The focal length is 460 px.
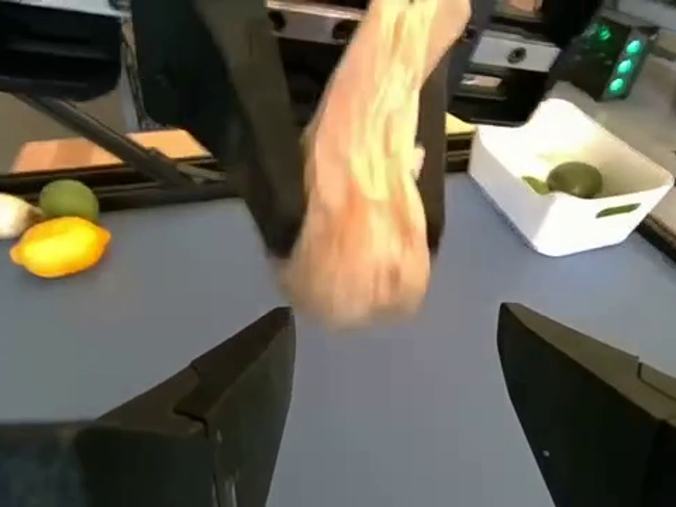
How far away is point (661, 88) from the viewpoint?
3.670 m

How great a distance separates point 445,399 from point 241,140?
1.016 feet

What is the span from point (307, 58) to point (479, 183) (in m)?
0.478

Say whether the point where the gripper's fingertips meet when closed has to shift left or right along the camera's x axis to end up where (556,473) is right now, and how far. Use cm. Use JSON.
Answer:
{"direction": "right", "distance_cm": 2.7}

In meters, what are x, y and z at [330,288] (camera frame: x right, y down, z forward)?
(-0.001, 0.007, 0.088)

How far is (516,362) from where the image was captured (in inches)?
3.68

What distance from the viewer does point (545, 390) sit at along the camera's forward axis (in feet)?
0.270

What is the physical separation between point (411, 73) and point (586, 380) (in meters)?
0.062

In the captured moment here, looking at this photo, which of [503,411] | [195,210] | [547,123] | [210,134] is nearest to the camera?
[210,134]

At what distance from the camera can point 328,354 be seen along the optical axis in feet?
1.258

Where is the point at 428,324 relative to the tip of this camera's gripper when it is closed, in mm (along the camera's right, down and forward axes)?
(70, 45, 303)

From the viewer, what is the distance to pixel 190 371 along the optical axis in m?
0.073

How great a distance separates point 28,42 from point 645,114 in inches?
156.13

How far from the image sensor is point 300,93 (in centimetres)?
14.8

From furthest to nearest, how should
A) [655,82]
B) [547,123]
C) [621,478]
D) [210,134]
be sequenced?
[655,82], [547,123], [210,134], [621,478]

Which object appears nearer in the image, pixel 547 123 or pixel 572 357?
pixel 572 357

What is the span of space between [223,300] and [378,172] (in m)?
0.362

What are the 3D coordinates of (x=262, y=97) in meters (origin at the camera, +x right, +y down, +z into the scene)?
(-0.015, -0.032, 0.093)

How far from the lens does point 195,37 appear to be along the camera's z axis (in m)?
0.103

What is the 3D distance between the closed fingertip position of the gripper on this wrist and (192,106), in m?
0.079

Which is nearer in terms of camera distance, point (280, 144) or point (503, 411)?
point (280, 144)

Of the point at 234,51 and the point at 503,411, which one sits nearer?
the point at 234,51

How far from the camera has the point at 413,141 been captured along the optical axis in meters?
0.091

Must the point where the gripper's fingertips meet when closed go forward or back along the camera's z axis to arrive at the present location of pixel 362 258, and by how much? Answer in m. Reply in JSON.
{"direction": "back", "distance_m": 0.022}

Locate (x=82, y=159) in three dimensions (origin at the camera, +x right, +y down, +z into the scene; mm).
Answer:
(-334, -122, 599)

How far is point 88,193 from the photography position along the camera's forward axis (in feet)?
1.565

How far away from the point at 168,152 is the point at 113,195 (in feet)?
0.404
